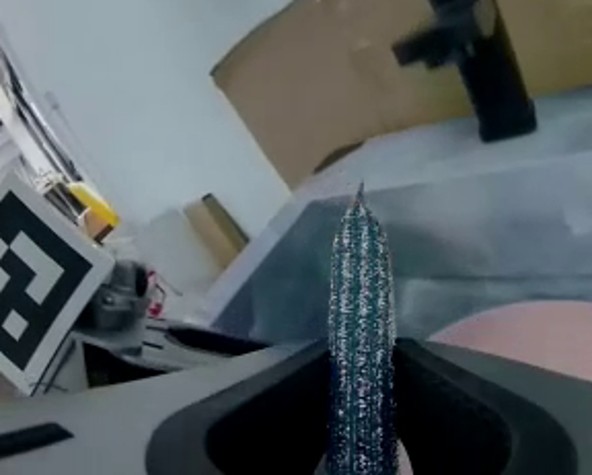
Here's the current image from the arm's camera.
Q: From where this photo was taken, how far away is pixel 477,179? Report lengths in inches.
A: 7.4
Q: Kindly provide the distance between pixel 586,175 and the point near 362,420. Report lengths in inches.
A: 7.3
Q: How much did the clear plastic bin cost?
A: I can't tell the bin's price from a photo.
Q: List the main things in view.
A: Glittery pointed object, black-and-white marker, cardboard, clear plastic bin, pink round item, black gripper parts
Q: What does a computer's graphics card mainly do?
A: Renders images for display
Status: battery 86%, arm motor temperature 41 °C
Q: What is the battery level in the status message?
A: 86%
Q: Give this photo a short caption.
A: Gripper view of a cluttered workspace
